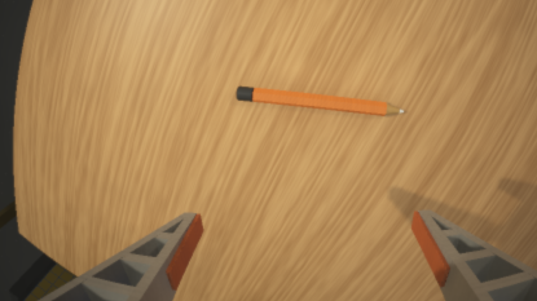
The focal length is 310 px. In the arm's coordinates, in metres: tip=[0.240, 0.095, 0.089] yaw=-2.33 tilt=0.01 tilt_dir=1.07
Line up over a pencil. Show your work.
Pencil: pixel (315, 101)
Spot straight below the gripper: (308, 123)
Offset right in the image ~ 0.005 m
Offset up in the image ~ 0.018 m
Image right, in the arm's axes = (cos(yaw), sin(yaw)) = (cos(-2.33), sin(-2.33)) = (-0.688, -0.725)
Image up, in the arm's axes = (-sin(yaw), cos(yaw)) = (0.725, -0.688)
Move = offset right * image right + offset up * image up = 0.005 * (-0.688, -0.725) + 0.018 * (0.725, -0.688) = (0.010, -0.016) m
Target = tip + move = (0.240, 0.095) + (0.010, -0.016) = (0.250, 0.079) m
Length of the move = sqrt(0.010**2 + (-0.016)**2) = 0.019 m
Lined up already (within 0.02 m)? 0.019 < 0.02, so yes
